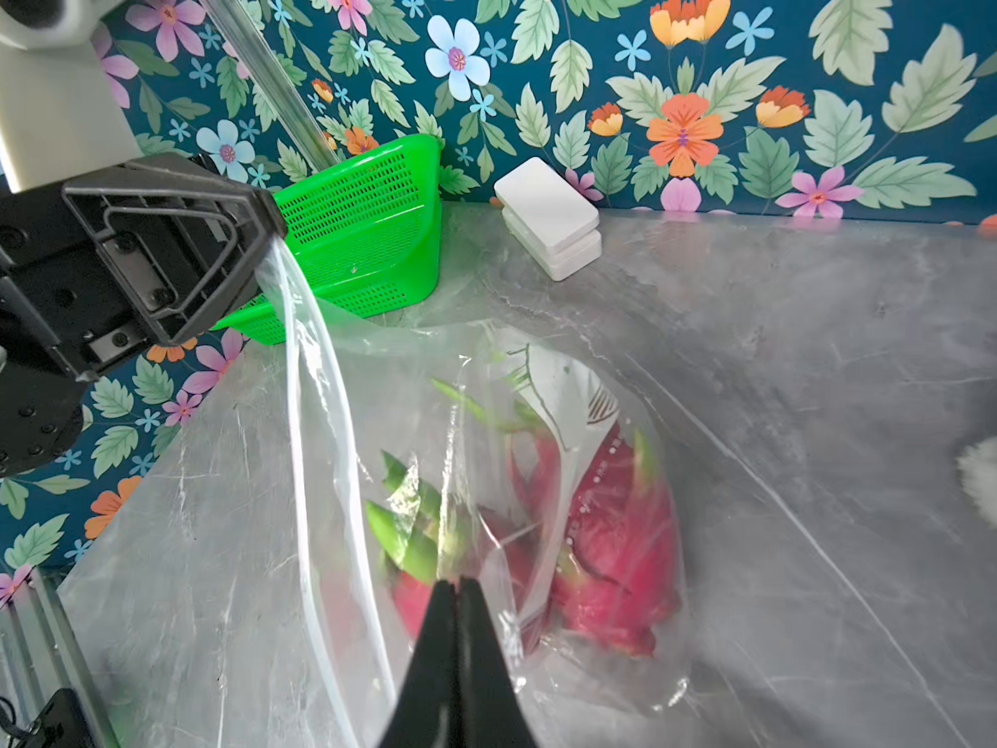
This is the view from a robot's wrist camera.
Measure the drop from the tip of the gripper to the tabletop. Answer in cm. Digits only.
27.0
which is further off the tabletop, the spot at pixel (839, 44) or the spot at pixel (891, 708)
spot at pixel (839, 44)
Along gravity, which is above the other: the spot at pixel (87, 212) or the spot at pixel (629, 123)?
spot at pixel (87, 212)
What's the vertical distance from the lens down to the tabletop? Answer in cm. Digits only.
36.9
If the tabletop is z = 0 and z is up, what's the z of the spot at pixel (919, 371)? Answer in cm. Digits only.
0.0
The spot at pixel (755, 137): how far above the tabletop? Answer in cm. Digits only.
7.1
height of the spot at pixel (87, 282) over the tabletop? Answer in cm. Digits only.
32.0
